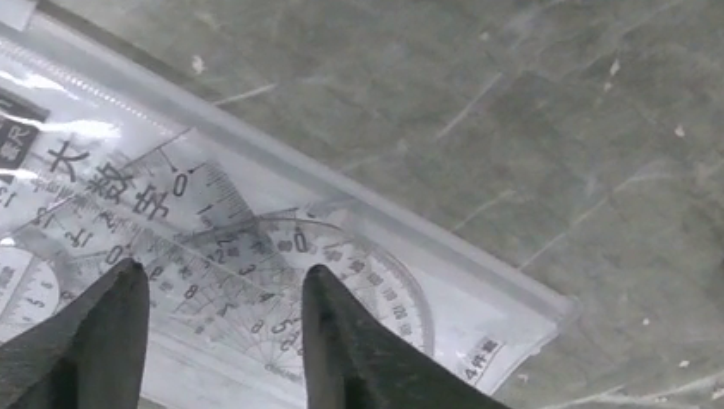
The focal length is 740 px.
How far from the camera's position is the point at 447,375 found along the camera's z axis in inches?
3.64

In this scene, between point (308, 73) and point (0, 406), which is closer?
point (0, 406)

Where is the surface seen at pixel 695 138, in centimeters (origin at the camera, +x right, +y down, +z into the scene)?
(8.1, -1.6, 19.5)

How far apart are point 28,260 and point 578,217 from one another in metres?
0.139

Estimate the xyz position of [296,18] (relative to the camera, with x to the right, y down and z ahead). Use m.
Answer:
(-0.014, -0.040, 0.159)

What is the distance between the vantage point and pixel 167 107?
16.0 centimetres

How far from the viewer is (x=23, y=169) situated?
0.520 ft

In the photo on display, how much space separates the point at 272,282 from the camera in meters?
0.187

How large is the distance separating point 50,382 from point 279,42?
0.323ft

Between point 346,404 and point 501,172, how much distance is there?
117 mm

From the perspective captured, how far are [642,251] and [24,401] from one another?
17.4 centimetres

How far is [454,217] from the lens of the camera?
0.192 meters

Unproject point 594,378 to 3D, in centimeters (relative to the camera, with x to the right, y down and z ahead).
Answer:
(6.7, 5.1, 23.0)

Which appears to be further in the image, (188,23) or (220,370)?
(220,370)

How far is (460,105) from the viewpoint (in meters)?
0.177

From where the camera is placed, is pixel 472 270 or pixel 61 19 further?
pixel 472 270

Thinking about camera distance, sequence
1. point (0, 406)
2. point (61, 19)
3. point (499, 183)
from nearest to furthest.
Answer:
point (0, 406) → point (61, 19) → point (499, 183)

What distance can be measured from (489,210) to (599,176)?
1.12 inches

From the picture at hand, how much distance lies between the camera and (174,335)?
0.621 ft

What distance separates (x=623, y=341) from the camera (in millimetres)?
224

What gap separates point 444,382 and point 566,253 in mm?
121

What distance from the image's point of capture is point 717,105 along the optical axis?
7.55 inches

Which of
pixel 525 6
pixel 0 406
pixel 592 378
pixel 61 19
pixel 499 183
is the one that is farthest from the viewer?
pixel 592 378
